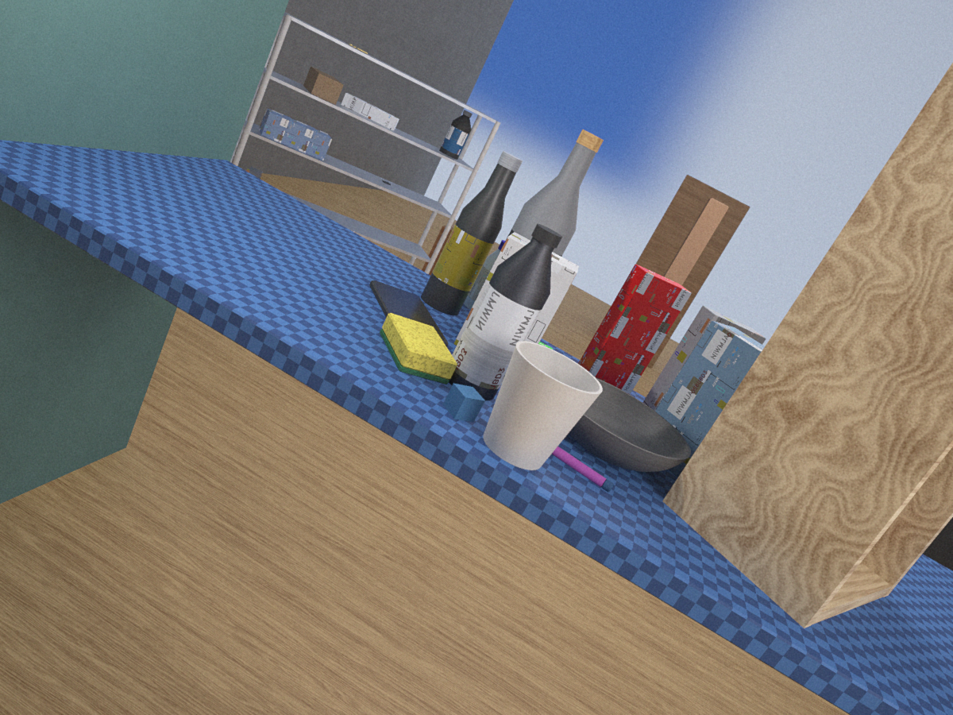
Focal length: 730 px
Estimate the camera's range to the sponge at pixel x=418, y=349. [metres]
Approx. 0.76 m
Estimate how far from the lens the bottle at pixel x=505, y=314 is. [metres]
Approx. 0.76 m
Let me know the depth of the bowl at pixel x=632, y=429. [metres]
Approx. 0.89 m
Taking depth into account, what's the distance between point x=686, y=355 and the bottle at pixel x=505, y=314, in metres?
Approx. 0.33 m
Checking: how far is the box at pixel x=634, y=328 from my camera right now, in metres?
Approx. 1.04 m
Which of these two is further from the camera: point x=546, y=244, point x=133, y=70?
Point x=133, y=70
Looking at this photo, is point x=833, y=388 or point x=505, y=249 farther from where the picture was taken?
Point x=505, y=249
